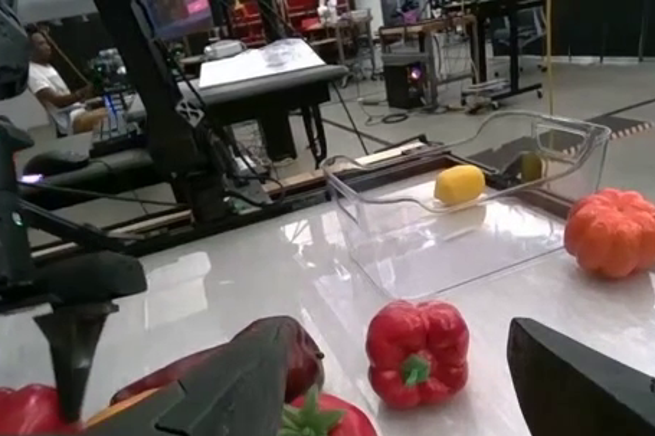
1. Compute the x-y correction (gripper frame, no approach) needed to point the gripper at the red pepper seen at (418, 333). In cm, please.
Shift 3.0 cm to the right and 9.2 cm down.
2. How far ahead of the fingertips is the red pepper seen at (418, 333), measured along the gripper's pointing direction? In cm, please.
I'd say 16.9 cm.
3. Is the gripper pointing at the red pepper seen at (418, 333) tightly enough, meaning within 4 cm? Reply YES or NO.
NO
